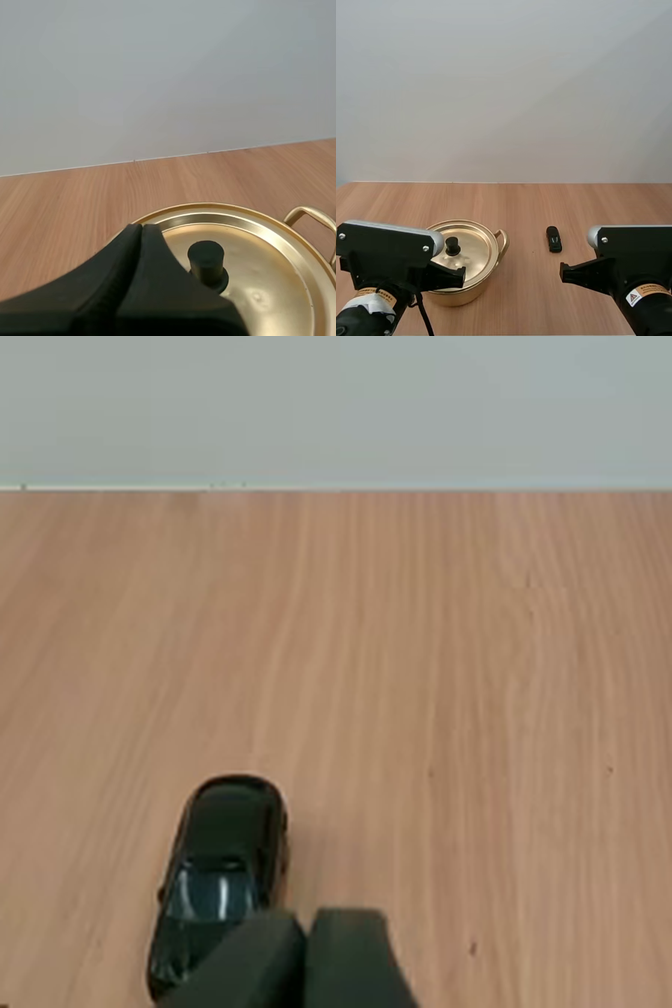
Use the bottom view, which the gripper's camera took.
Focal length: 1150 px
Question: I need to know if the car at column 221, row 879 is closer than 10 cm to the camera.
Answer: nope

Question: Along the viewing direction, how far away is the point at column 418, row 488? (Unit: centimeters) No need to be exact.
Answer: 49 cm

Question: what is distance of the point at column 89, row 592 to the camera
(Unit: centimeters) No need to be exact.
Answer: 43 cm

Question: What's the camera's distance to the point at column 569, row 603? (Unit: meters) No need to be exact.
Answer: 0.41 m

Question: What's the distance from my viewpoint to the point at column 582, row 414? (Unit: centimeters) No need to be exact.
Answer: 46 cm

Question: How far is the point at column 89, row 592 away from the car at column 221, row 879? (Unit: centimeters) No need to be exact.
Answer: 18 cm

